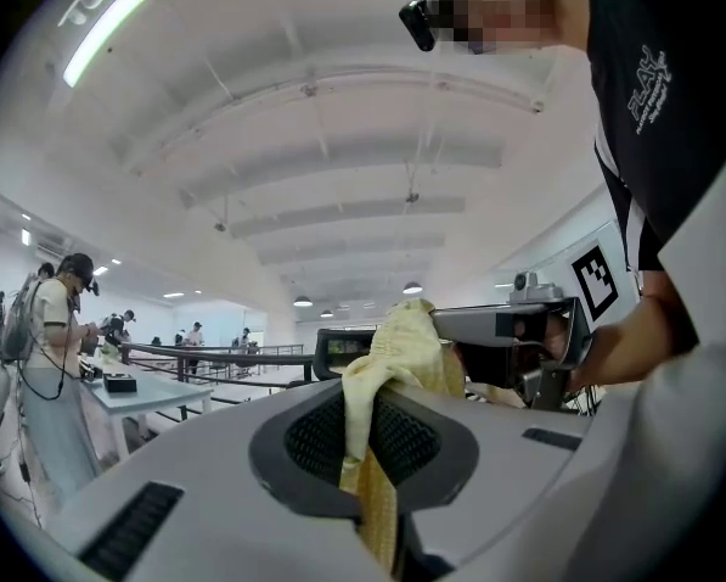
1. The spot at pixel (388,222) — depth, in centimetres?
Around 431 cm.
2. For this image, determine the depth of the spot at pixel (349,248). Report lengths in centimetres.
Around 513 cm.
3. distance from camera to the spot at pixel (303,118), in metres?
Around 1.79 m.
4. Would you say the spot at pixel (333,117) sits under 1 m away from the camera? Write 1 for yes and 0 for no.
0
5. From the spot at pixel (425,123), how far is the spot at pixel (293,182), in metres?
Around 2.33 m.
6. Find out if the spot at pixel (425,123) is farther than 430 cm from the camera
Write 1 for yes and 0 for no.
0
